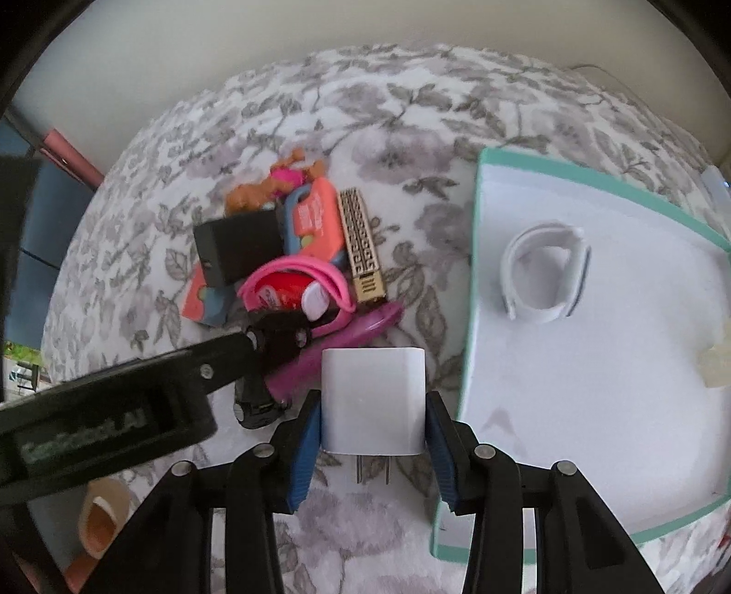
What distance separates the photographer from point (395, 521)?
12.3cm

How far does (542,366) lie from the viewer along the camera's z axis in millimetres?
133

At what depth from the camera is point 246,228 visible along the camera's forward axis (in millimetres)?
164

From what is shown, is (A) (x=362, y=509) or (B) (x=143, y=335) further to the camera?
(B) (x=143, y=335)

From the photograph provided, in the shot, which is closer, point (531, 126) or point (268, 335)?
point (268, 335)

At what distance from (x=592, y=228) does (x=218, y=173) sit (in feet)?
1.16

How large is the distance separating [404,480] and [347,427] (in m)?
0.07

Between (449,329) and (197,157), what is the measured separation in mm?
370

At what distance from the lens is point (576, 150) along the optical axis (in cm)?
17.7

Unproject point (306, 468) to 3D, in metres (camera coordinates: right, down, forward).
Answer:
(-0.019, 0.054, 0.077)

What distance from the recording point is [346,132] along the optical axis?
219 mm

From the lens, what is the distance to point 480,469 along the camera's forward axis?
0.07 m

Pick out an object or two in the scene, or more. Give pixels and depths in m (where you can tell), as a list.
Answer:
- white charger (373, 401): 0.101 m
- tray (476, 293)

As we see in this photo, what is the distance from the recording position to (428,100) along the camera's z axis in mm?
228

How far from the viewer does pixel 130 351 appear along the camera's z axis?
0.21 m

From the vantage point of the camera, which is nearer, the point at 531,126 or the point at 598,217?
the point at 598,217

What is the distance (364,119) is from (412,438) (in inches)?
10.38

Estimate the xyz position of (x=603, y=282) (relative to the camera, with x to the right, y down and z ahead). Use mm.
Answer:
(154, -14, 137)
